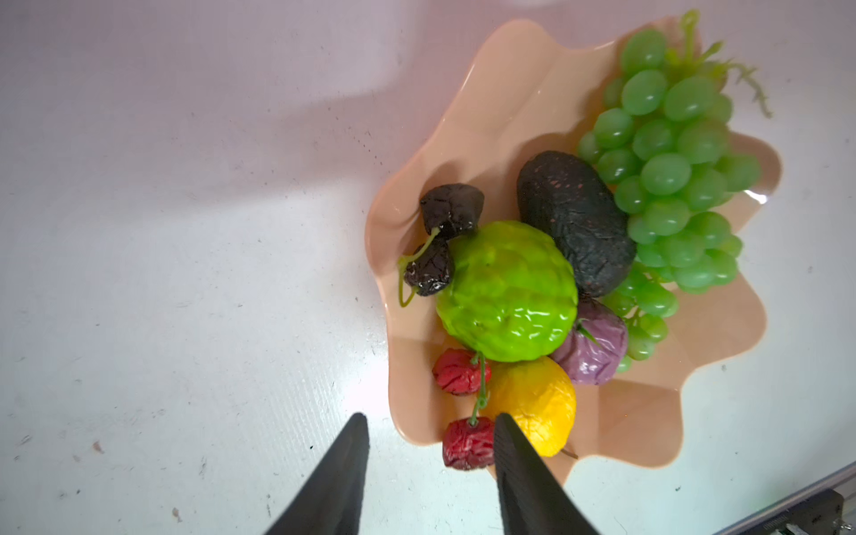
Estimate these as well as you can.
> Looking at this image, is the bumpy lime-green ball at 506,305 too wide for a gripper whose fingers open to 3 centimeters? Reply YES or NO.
YES.
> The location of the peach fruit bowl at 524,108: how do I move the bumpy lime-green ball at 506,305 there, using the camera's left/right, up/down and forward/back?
Right: 1.8 centimeters, up: 10.2 centimeters, forward: 3.1 centimeters.
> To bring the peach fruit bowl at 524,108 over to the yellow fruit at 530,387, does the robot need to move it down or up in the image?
Down.
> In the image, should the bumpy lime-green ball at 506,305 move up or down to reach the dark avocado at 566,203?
Up.
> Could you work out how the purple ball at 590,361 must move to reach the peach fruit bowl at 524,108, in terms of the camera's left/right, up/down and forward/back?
Left: 4.0 centimeters, up: 13.7 centimeters, back: 0.5 centimeters.
